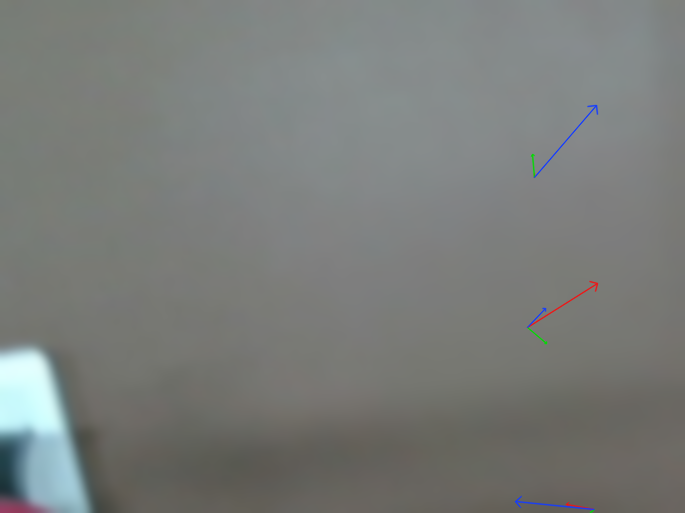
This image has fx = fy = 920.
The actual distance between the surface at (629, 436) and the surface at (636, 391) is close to 3 cm.
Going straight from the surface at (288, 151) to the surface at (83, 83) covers 12 cm.
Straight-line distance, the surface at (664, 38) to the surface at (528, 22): 8 cm.
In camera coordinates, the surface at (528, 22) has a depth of 51 cm.
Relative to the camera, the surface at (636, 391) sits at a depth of 51 cm.
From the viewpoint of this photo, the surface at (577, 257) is 51 cm away.
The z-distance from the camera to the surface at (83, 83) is 54 cm.
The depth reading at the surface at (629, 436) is 52 cm.
